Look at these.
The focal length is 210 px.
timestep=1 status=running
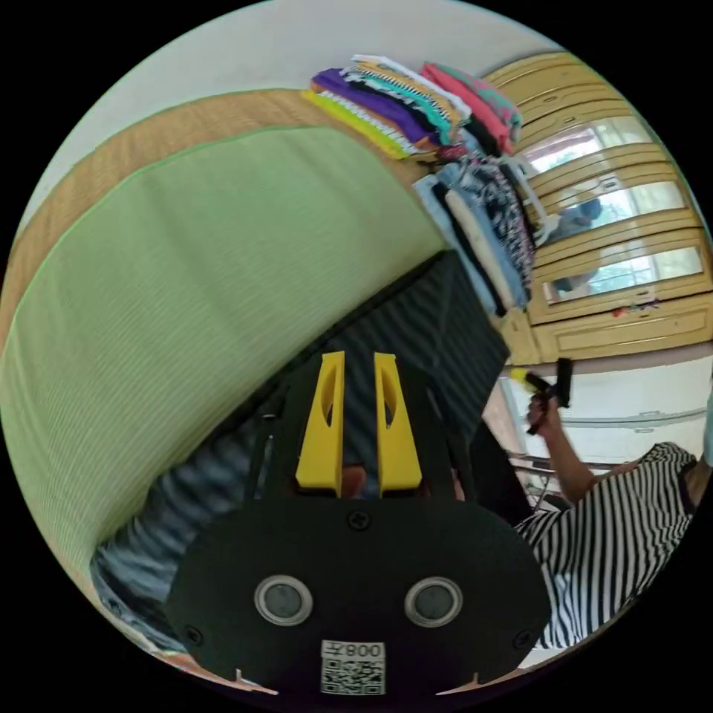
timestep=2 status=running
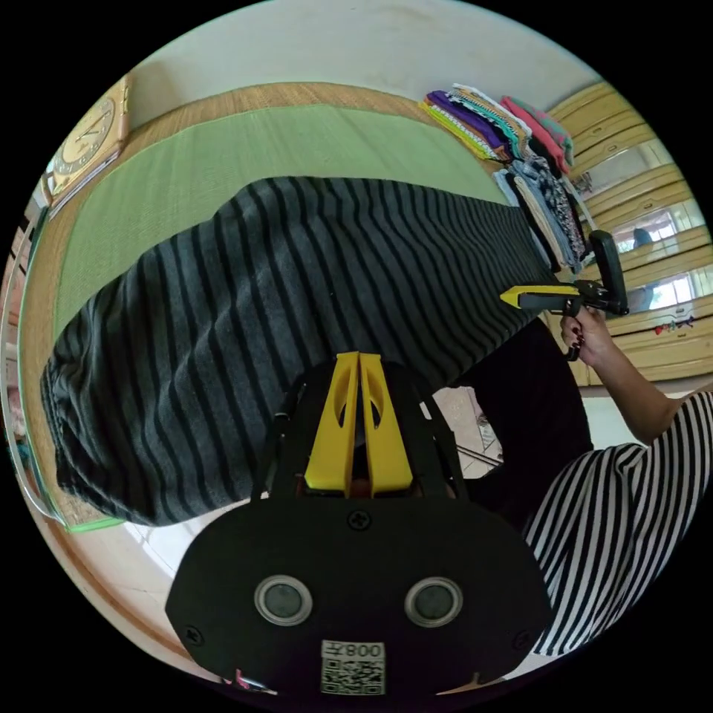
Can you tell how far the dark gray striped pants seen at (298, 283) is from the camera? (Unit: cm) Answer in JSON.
{"answer_cm": 19}
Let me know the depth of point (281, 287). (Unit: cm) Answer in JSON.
{"answer_cm": 18}
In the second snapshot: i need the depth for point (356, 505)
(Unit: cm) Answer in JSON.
{"answer_cm": 5}
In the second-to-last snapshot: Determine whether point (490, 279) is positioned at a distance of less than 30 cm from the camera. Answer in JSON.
{"answer": false}
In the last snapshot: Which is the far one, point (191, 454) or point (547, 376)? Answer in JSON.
{"answer": "point (547, 376)"}
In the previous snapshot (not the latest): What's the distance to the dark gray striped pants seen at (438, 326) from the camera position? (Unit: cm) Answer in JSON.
{"answer_cm": 31}
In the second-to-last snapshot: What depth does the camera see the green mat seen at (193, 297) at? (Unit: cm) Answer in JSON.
{"answer_cm": 18}
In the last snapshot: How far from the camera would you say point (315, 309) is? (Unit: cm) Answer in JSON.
{"answer_cm": 19}
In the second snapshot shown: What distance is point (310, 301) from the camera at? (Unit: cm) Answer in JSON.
{"answer_cm": 19}
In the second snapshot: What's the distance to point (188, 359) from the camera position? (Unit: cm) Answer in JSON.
{"answer_cm": 15}
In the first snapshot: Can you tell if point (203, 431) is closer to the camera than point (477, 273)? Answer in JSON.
{"answer": true}
